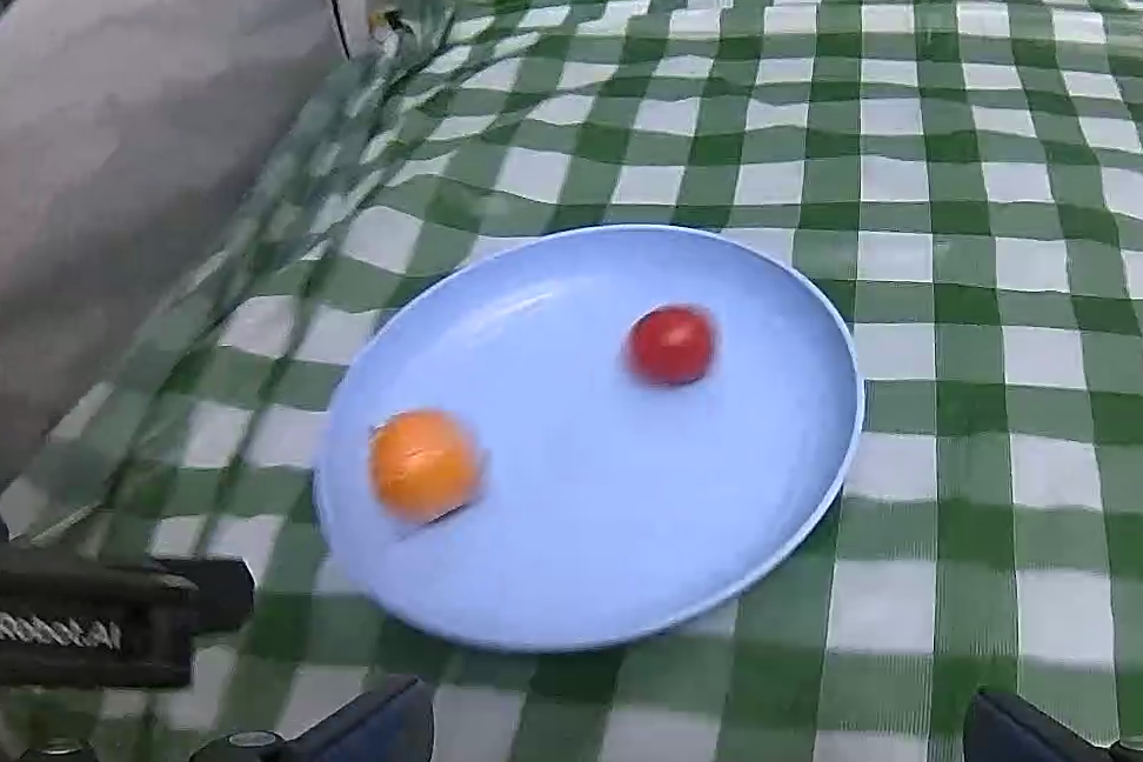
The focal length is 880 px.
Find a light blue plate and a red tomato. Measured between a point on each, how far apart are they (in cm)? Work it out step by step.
Light blue plate: pixel (632, 505), depth: about 29.7 cm
Red tomato: pixel (670, 345), depth: about 31.6 cm
Difference in the image plane: about 5.9 cm
Depth difference = 31.6 - 29.7 = 1.9 cm
Straight-line distance = sqrt(difference in the image plane^2 + depth difference^2) = sqrt(5.9^2 + 1.9^2) = 6.2 cm
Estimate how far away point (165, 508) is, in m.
0.32
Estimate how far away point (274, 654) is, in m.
0.28
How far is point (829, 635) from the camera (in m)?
0.26
